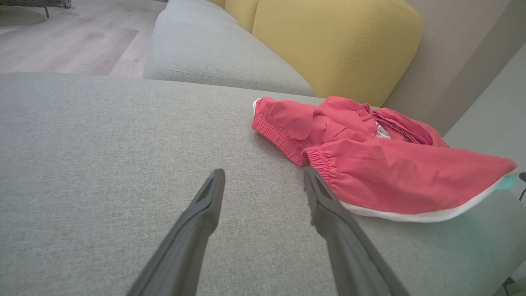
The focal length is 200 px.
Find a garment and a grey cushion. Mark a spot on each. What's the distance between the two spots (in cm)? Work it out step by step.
Garment: pixel (400, 178), depth ≈ 22.7 cm
Grey cushion: pixel (116, 143), depth ≈ 21.2 cm
Gap in the image plane ≈ 31.8 cm
Depth gap = 22.7 - 21.2 = 1.5 cm
Distance = √(gap in the image plane² + depth gap²) = √(31.8² + 1.5²) = 31.8 cm
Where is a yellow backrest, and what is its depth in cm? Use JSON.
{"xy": [346, 40], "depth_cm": 66.6}
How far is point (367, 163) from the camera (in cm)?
21.8
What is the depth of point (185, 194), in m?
0.19
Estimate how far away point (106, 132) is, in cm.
22.1
